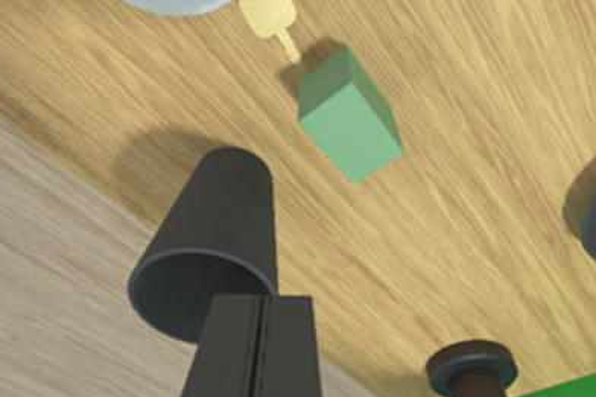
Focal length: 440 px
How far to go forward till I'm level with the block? 6.0 in
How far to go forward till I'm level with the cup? 4.4 in
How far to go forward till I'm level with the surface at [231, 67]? 8.1 in
